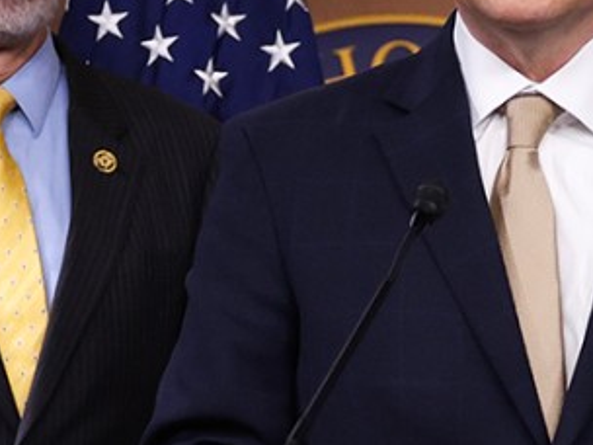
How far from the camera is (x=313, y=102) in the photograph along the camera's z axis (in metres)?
4.73

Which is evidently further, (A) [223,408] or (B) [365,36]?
(B) [365,36]

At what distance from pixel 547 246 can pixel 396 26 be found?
15.4 feet

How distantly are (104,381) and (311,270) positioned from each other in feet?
6.34

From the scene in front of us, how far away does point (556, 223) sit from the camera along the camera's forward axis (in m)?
4.52

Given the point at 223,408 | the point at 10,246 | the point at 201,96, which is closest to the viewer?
the point at 223,408

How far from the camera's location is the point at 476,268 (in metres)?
4.32

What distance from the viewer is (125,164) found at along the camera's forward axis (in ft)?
21.6

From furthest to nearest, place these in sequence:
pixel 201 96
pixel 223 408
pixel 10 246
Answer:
1. pixel 201 96
2. pixel 10 246
3. pixel 223 408

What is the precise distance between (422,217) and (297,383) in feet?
1.34

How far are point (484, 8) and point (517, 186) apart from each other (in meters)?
0.18

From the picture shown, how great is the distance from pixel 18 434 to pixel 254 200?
1702 mm

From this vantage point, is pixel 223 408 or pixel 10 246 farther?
pixel 10 246

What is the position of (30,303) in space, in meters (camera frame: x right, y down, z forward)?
(-0.37, 0.11, 6.34)

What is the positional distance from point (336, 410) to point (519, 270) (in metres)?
0.23

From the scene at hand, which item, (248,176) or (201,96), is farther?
(201,96)

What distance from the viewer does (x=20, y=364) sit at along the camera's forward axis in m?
6.28

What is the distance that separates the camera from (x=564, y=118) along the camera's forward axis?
463 centimetres

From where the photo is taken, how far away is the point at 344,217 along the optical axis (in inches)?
176

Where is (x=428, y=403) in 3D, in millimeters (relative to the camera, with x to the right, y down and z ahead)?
(122, 167, 4263)

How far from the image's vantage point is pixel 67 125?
22.0ft

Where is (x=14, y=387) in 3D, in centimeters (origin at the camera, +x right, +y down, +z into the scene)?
(-38, 22, 626)

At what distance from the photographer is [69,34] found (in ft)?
25.4
